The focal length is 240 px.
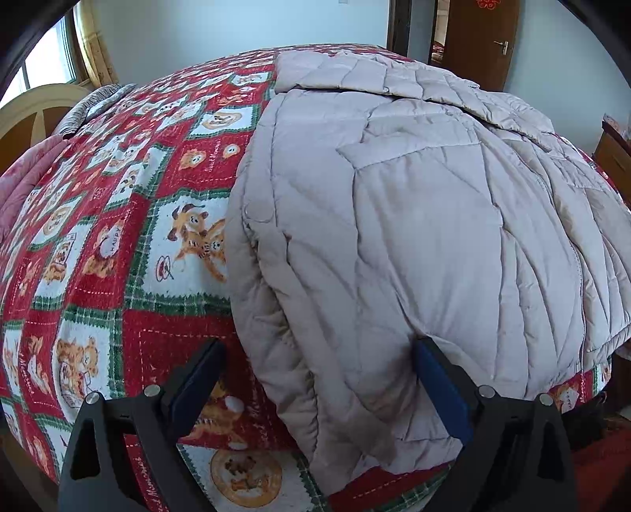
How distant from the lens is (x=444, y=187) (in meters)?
0.13

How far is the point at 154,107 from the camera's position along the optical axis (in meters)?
0.38

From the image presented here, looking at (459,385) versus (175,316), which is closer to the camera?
(459,385)

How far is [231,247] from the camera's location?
0.415 feet

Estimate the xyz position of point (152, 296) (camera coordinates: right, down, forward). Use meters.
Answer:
(-0.102, 0.016, 0.124)

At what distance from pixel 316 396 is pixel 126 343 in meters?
0.11

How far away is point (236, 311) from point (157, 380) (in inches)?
2.44

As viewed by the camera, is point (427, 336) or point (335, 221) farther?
point (335, 221)

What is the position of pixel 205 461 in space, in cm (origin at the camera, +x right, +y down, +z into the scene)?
(-5.7, 9.6, 8.4)

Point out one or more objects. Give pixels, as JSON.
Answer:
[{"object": "pink quilt", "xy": [19, 185]}, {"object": "striped pillow", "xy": [77, 114]}]

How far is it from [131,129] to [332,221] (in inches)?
19.05

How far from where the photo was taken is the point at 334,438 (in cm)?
8.3

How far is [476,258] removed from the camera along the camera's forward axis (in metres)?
0.11

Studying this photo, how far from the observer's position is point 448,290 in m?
0.11

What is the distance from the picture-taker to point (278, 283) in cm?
11.1

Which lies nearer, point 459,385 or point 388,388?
point 459,385

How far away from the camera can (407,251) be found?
0.382 feet

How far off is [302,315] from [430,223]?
0.274ft
